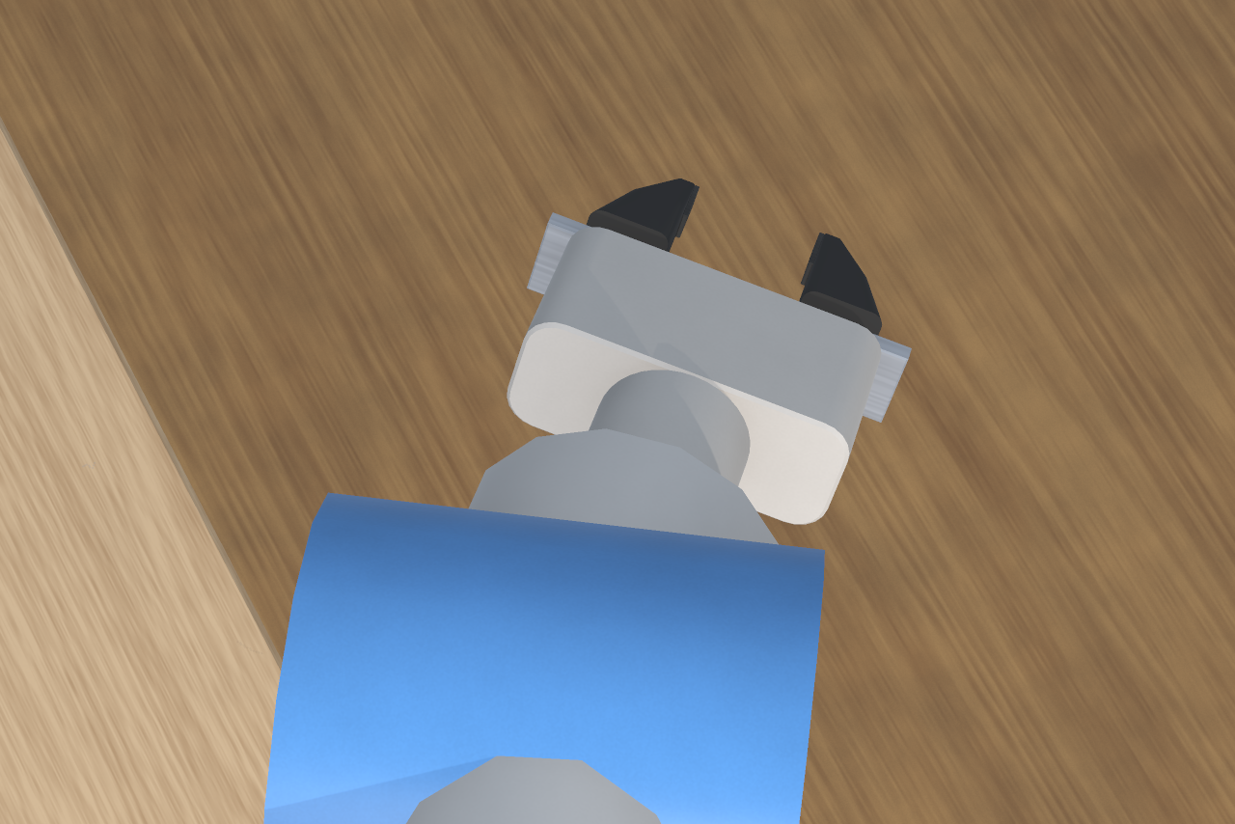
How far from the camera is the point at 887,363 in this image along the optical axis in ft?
3.04

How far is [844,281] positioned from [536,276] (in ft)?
0.28

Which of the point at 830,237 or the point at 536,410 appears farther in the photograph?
the point at 830,237

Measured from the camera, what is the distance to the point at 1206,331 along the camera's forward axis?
6.465 ft

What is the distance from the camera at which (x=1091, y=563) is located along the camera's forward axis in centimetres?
191.2

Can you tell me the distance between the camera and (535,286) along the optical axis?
0.94 m

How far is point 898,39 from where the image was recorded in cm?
204.6

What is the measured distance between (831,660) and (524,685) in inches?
45.14

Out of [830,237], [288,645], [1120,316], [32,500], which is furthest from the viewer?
[1120,316]

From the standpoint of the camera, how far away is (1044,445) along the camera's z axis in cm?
194.1

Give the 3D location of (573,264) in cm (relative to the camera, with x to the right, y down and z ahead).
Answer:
(-1.2, -3.9, 90.9)

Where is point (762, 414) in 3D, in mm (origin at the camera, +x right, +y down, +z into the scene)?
(37, 1, 888)

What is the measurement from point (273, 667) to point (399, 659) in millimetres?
300

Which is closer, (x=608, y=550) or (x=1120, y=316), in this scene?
(x=608, y=550)

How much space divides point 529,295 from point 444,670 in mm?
1229

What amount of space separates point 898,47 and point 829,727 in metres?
0.43

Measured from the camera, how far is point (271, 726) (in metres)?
1.04

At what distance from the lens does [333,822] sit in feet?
2.47

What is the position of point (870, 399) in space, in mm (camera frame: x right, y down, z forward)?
(69, -3, 936)

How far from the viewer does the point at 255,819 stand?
1.03 meters

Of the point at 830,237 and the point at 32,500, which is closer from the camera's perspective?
the point at 830,237

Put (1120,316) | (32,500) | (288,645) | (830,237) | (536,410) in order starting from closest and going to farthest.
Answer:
1. (288,645)
2. (536,410)
3. (830,237)
4. (32,500)
5. (1120,316)

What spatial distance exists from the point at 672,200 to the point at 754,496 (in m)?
0.09
